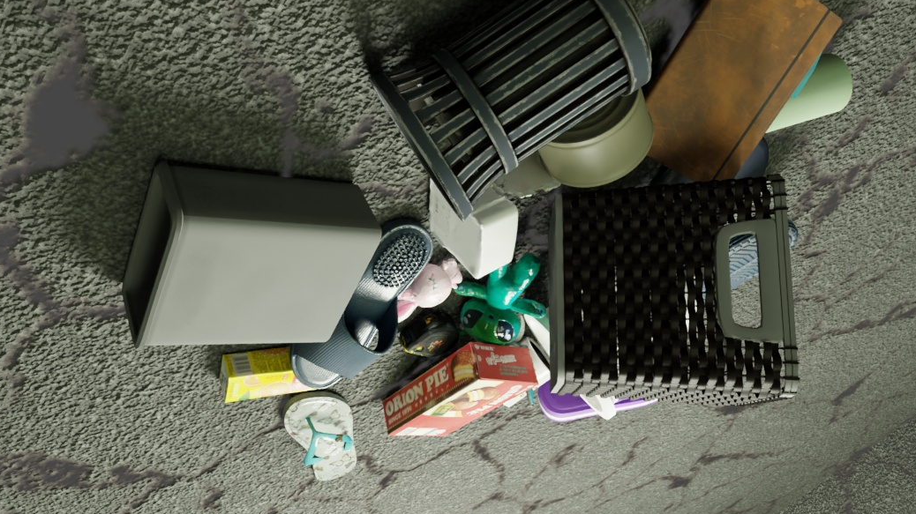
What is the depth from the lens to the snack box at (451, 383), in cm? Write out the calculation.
Opposite edges: (385, 424), (530, 353)
Real span across the view ≈ 23.9 cm
Apparent span = sqrt((530 - 385)^2 + (424 - 353)^2) = 161 px
Focal length ≈ 810 px
Distance = focal length * real span / apparent span = 810 * 23.9 / 161 = 120.2 cm
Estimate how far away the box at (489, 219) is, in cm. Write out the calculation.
Opposite edges: (428, 220), (560, 184)
Real span across the view ≈ 15.8 cm
Apparent span = sqrt((560 - 428)^2 + (220 - 184)^2) = 137 px
Distance = focal length * real span / apparent span = 810 * 15.8 / 137 = 93.4 cm
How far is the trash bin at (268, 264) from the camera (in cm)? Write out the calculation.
Opposite edges: (129, 253), (374, 253)
Real span across the view ≈ 26.1 cm
Apparent span = 374 - 129 = 245 px
Distance = focal length * real span / apparent span = 810 * 26.1 / 245 = 86.3 cm
